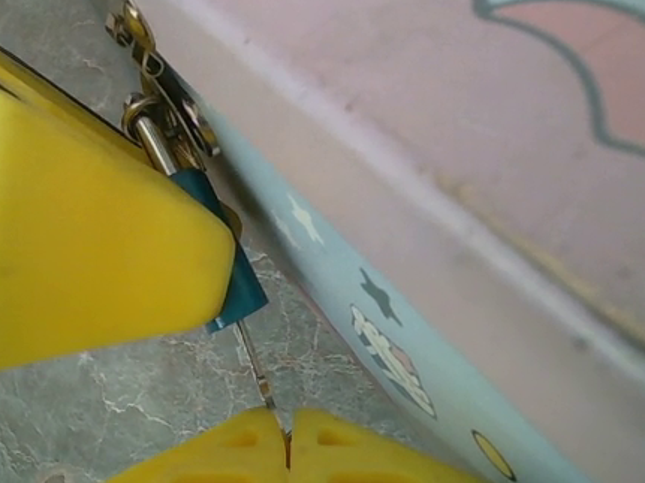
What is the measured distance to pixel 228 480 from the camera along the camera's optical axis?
72 mm

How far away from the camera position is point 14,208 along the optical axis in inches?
2.54

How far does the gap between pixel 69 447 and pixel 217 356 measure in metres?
0.075

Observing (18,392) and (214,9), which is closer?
(214,9)

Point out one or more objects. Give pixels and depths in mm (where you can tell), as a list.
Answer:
- thin key [256,367]
- teal padlock [238,292]: 87 mm
- small metal hasp [114,6]

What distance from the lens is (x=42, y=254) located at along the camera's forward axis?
0.067 metres

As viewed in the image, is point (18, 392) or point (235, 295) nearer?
point (235, 295)

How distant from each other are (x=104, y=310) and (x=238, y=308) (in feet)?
0.067

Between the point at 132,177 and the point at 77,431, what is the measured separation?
17.6 cm

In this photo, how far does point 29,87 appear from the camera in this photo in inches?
3.02

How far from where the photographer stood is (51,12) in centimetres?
32.8

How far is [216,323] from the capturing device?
0.086 m

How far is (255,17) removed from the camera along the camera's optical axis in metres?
0.060

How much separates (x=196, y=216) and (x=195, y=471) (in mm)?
33

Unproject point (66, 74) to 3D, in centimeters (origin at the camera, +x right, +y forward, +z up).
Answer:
(-13.5, 29.7, 8.8)

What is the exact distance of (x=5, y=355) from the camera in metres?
0.068

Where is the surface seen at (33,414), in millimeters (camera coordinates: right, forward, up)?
(-116, 231, -70)

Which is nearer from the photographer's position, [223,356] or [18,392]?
[223,356]
